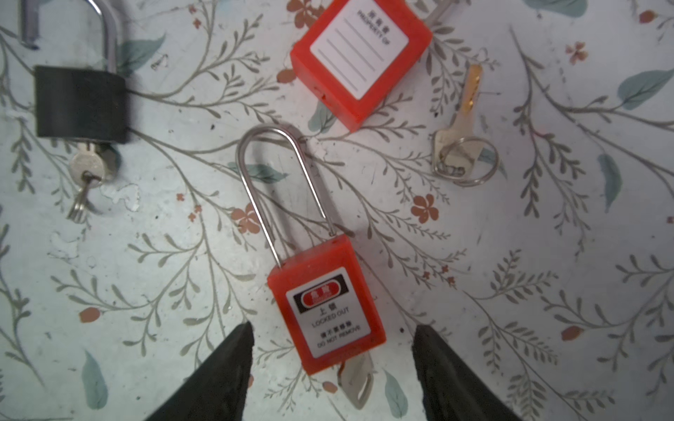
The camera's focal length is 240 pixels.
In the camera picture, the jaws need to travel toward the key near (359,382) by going down.
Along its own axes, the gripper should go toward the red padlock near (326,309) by 0.2 cm to the left and 0.4 cm up.
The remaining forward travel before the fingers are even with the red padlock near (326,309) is 1.0 cm.
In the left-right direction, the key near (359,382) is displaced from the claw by 1.3 cm to the right.
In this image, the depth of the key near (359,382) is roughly 11.2 cm.
